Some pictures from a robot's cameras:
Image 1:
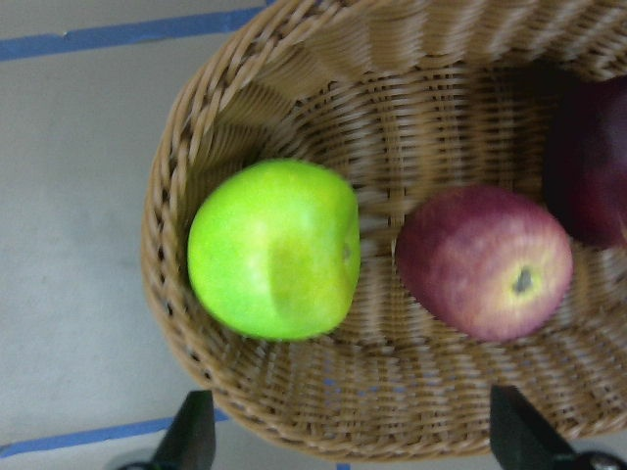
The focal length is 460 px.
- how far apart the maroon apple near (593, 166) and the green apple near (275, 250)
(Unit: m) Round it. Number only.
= 0.15
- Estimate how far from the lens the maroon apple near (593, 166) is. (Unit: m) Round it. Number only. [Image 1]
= 0.21
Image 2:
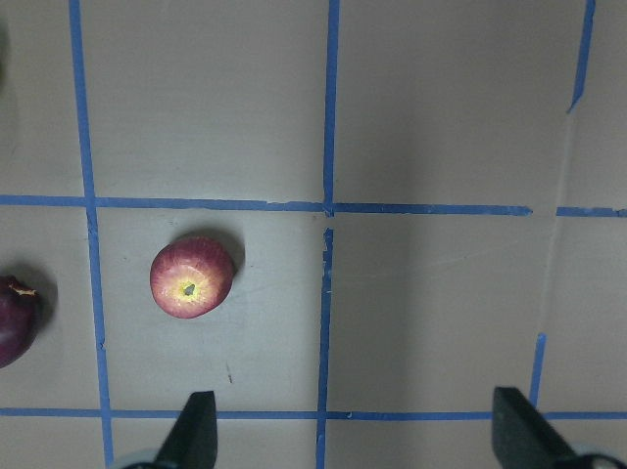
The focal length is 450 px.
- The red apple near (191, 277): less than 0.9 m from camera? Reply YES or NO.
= YES
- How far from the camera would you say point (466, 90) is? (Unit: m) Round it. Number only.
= 0.44
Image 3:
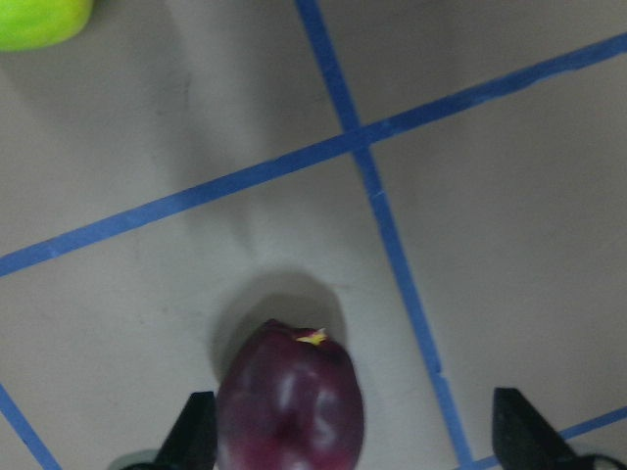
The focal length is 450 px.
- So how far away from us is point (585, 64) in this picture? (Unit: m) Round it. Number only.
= 0.23
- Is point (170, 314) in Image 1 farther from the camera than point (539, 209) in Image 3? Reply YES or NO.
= NO
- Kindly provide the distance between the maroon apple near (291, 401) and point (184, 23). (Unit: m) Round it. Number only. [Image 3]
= 0.18
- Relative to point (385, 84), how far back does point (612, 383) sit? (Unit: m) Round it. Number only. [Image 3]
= 0.07
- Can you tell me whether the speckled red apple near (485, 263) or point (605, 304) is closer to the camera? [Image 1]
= speckled red apple near (485, 263)
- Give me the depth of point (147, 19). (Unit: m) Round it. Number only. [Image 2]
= 0.42
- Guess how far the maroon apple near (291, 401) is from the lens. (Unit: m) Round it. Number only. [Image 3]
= 0.22
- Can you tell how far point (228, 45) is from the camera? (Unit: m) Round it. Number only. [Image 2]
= 0.43
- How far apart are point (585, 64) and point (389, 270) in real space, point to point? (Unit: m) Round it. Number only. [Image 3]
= 0.15
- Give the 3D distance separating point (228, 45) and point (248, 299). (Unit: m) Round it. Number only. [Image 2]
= 0.25
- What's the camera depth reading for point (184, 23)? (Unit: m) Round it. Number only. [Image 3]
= 0.21
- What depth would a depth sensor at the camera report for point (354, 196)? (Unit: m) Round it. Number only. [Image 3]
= 0.24
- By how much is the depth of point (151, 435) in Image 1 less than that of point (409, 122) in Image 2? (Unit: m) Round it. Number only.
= 0.15
